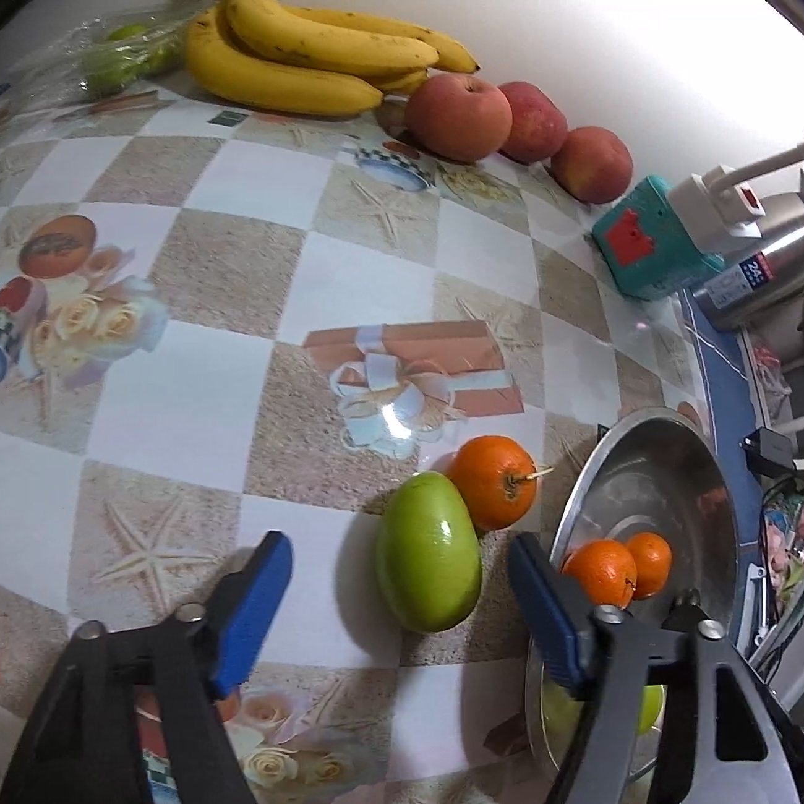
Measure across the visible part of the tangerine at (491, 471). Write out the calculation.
Actual size: about 3.5 cm
Edge pixels: (474, 438), (518, 520)
Apparent size = sqrt((518 - 474)^2 + (520 - 438)^2) = 93 px
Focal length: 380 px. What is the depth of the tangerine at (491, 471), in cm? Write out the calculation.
Depth = focal length * actual size / apparent size = 380 * 3.5 / 93 = 14.3 cm
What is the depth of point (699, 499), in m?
0.210
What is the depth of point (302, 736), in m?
0.110
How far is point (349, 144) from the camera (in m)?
0.182
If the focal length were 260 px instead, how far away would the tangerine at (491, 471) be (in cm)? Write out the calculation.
Depth = focal length * actual size / apparent size = 260 * 3.5 / 93 = 9.8 cm
